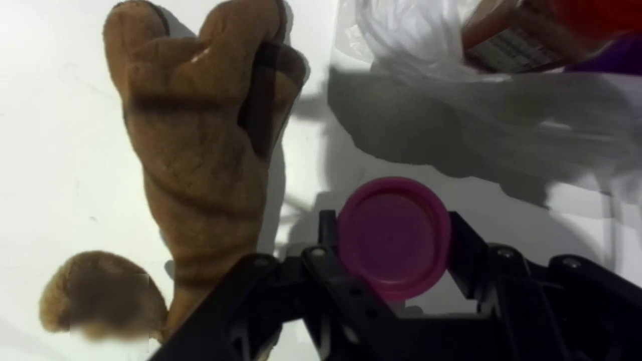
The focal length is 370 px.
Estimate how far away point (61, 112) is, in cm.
22.4
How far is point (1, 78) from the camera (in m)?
0.221
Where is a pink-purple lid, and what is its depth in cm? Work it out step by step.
Location: (393, 240)
Endpoints: (350, 196), (442, 274)
Size in the image = √((442 - 350)² + (274 - 196)²) = 121 px
True size ≈ 4.9 cm
Depth = focal length · true size / size in the image = 370 · 4.9 / 121 = 15.0 cm
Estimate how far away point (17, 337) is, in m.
0.236
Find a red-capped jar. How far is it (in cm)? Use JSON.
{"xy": [521, 40], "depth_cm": 16.4}
